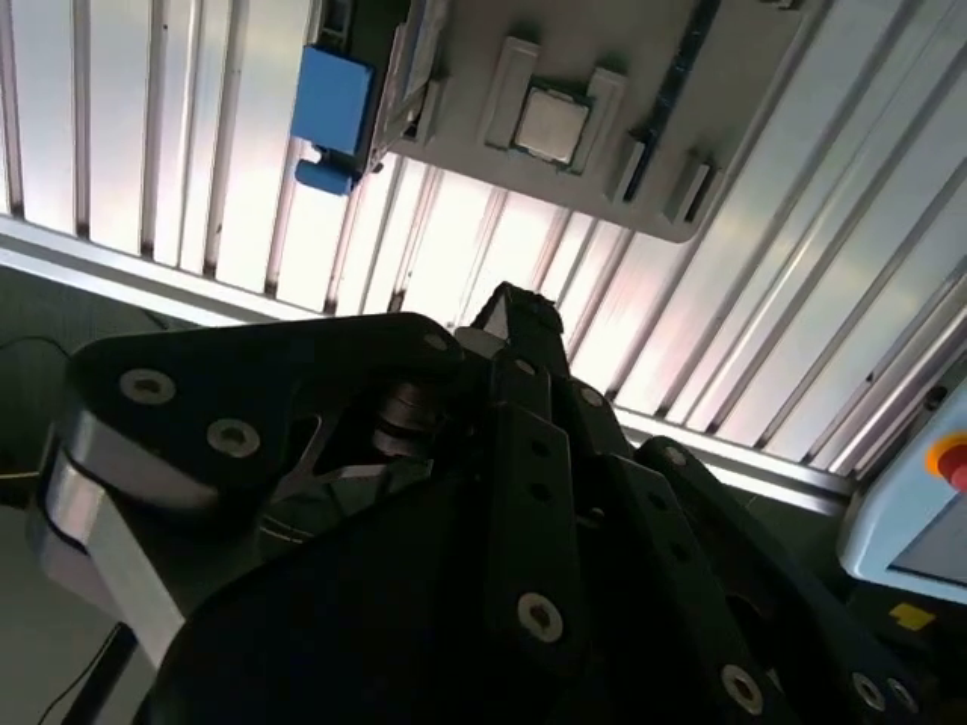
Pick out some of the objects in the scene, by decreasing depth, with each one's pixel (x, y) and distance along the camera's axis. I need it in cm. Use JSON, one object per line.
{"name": "silver square chip", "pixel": [550, 126], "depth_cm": 31.4}
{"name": "blue plastic part", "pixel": [325, 178], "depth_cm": 18.7}
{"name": "blue plastic part", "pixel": [333, 91], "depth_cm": 17.7}

